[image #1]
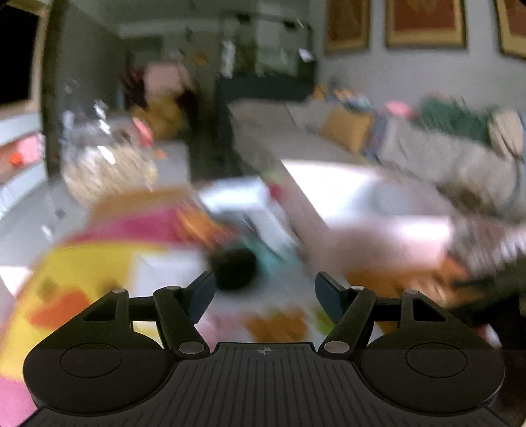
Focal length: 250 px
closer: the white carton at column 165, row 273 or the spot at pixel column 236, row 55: the white carton at column 165, row 273
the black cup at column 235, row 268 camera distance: 0.2 m
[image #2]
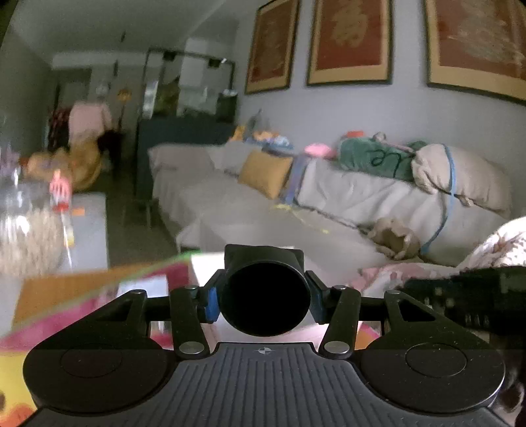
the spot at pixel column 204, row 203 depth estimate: 1.2 m
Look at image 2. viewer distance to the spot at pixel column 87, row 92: 3.3 m
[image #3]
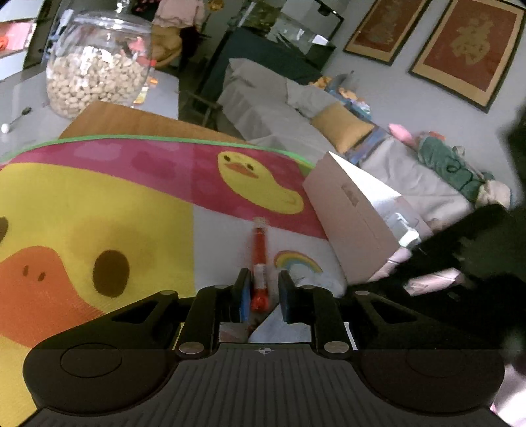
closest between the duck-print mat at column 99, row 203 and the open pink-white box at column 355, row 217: the duck-print mat
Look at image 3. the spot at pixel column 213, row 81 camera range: 1.9 m
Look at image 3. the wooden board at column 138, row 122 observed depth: 0.3 m
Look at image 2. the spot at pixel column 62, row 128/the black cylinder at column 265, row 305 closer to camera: the black cylinder at column 265, row 305
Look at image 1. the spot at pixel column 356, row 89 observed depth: 1.7 m
